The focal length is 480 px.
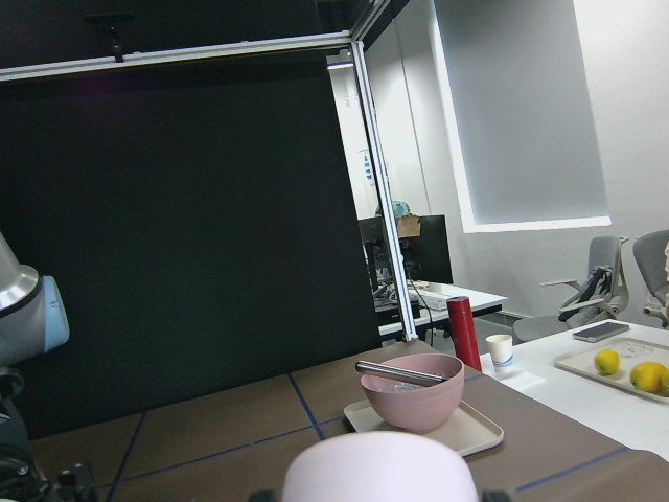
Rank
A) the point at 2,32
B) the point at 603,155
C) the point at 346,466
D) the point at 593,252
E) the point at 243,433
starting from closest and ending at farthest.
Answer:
the point at 346,466 < the point at 243,433 < the point at 2,32 < the point at 593,252 < the point at 603,155

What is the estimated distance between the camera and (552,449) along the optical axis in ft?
2.436

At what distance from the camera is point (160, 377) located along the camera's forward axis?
130.8 centimetres

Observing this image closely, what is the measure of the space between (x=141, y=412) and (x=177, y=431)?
0.242 metres

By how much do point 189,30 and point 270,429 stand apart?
106.8 cm

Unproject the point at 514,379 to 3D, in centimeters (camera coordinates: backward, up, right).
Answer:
(-127.2, -34.1, 47.1)

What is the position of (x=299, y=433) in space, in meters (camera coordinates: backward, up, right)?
(-0.970, -0.369, -0.073)

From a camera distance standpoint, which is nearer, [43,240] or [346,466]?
[346,466]

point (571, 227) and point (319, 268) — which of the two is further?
point (571, 227)

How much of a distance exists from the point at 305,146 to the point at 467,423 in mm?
883

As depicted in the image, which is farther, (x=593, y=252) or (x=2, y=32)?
(x=593, y=252)

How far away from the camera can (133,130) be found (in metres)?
1.290

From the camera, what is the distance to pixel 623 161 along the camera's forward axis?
2.790 m

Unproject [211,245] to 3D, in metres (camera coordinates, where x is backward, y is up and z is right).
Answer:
(-1.345, 0.012, -0.345)

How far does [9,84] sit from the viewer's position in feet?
3.943

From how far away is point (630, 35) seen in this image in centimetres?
261.5

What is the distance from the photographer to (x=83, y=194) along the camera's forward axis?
1262mm

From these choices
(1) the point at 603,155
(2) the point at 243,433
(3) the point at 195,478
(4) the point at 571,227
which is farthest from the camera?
(4) the point at 571,227

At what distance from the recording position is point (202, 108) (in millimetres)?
1335

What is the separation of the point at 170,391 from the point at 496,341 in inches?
35.52

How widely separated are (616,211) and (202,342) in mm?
2613

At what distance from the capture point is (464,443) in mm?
800

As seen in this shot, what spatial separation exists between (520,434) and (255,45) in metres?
1.115
